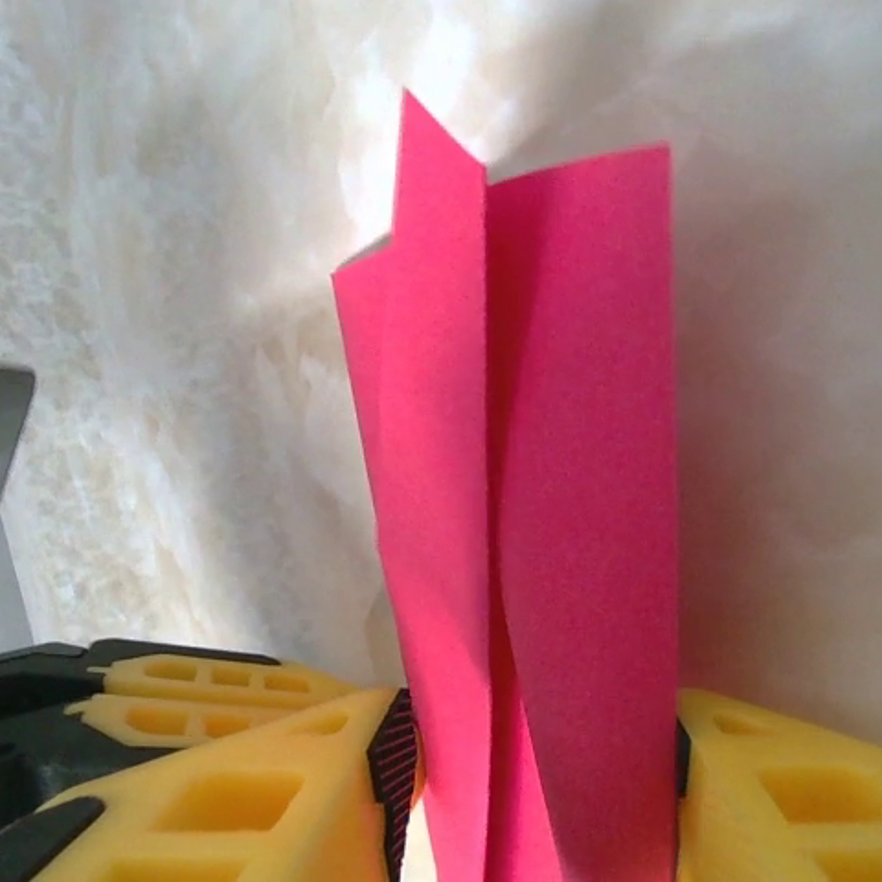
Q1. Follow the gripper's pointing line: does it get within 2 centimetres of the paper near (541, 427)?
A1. No

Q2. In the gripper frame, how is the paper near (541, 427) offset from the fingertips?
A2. 0.1 centimetres right, 3.8 centimetres up, 0.8 centimetres forward

